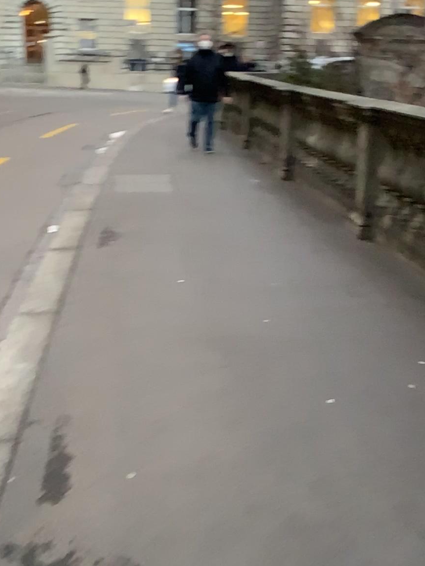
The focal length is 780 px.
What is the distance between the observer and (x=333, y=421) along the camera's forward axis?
3.16 metres

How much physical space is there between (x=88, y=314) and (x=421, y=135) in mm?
2369

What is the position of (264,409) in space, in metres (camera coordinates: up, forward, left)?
(-0.54, 3.26, -0.22)

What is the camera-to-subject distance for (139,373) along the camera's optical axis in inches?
143

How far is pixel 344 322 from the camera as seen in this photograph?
4.24 metres

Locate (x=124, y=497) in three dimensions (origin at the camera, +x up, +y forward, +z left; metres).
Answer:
(-0.73, 2.63, 0.30)

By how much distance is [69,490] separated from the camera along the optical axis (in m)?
2.67

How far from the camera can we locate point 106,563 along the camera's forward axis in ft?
7.49

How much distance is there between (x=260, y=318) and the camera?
4314mm

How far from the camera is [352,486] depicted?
105 inches

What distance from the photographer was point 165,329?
417 cm

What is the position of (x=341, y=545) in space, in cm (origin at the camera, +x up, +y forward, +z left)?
(-80, 235, -39)

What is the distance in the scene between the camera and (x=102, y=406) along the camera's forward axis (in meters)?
3.31
